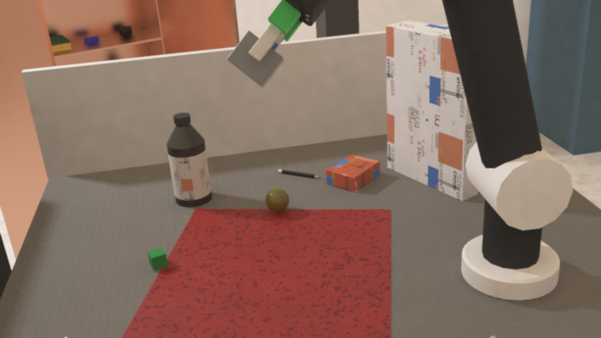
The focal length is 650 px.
What depth does the camera see the ball seen at (277,200) at? 114.2 cm
Depth reading at the box seen at (353,173)? 122.4 cm
Identify the one closer to the camera: the block seen at (253,64) or the point at (176,188). The block seen at (253,64)
please estimate depth for the bottle seen at (188,163) 117.3 cm
The point at (261,233) is it farther from camera than the point at (561,49)? Write 1 for yes and 0 for no. 0
How far is the point at (11,114) from me, looking through this camera? 176.8 cm
